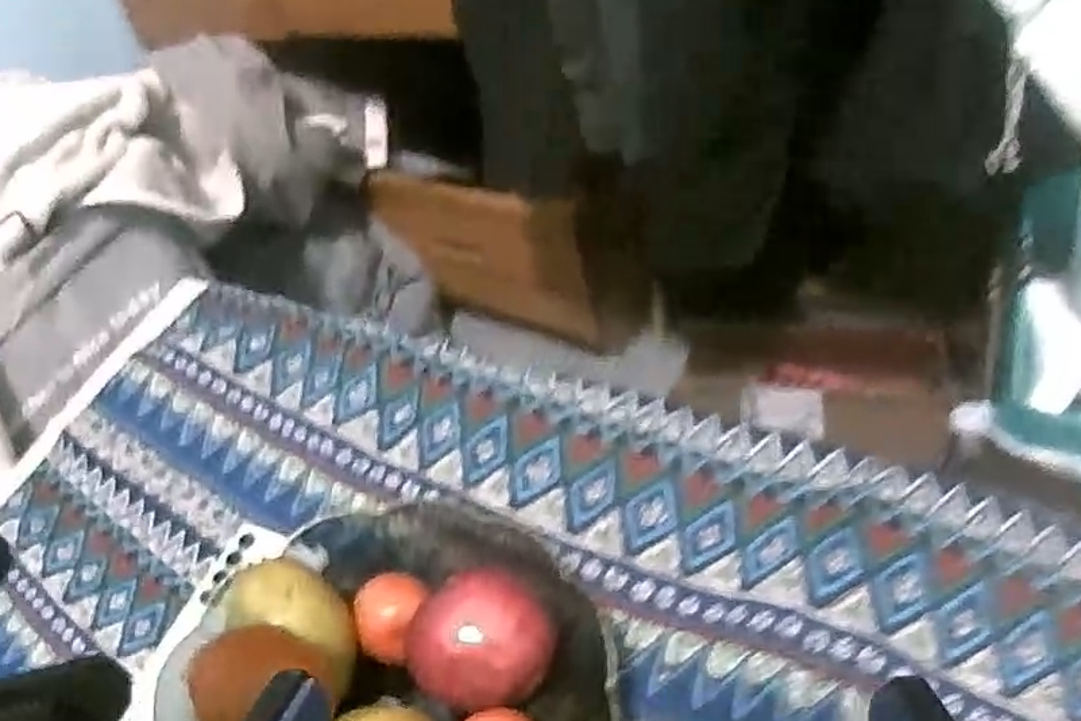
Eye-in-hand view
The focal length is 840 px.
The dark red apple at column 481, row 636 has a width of 62 mm.
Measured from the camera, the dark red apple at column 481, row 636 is 352 mm away.
